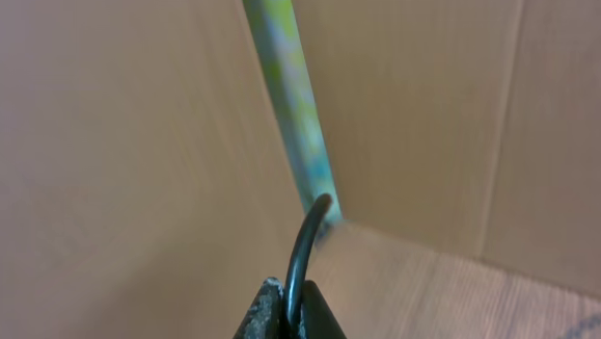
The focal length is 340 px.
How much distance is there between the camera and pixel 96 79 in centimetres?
23.3

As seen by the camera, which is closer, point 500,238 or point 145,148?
point 145,148

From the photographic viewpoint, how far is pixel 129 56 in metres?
0.248

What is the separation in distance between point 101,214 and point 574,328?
18.81 inches

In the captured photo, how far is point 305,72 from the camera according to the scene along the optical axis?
1.329ft

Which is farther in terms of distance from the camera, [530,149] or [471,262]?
[471,262]

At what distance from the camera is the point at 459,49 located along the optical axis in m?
0.294

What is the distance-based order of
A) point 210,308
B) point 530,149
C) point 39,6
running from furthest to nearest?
point 210,308
point 530,149
point 39,6

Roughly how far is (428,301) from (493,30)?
0.315 m

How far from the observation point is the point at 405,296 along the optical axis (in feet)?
1.422

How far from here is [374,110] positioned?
387 millimetres

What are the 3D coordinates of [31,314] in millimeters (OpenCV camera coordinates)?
(-185, 100, 227)

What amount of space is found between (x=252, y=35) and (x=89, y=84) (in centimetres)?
17.2

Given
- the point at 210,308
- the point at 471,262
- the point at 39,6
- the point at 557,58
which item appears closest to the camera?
the point at 39,6

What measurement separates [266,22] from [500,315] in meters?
0.423

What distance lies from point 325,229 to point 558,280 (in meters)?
0.311

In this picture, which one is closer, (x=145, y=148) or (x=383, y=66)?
(x=145, y=148)

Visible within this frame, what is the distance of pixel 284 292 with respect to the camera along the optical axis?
0.080m

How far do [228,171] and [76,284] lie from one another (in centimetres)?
16.5

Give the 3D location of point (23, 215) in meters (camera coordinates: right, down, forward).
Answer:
(-0.179, 0.030, 0.214)

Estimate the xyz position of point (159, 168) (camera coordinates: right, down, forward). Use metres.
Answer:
(-0.122, 0.000, 0.289)

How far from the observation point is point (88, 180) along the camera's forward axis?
0.243m

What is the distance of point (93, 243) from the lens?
0.254 metres
